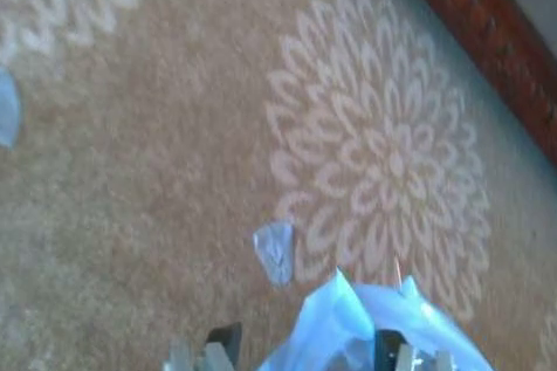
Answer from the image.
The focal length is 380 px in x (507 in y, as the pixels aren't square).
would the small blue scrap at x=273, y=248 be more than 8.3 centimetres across no
